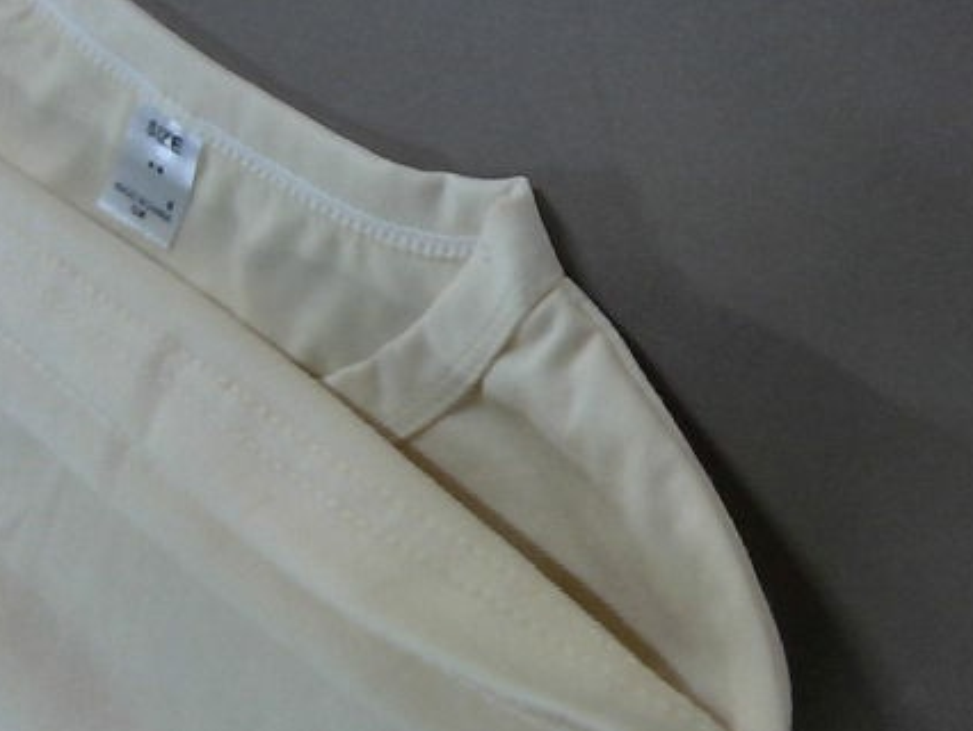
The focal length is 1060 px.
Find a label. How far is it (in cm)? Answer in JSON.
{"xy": [151, 179], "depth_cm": 24.7}
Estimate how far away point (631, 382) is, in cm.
20.4
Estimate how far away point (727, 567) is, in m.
0.187
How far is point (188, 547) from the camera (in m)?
0.231
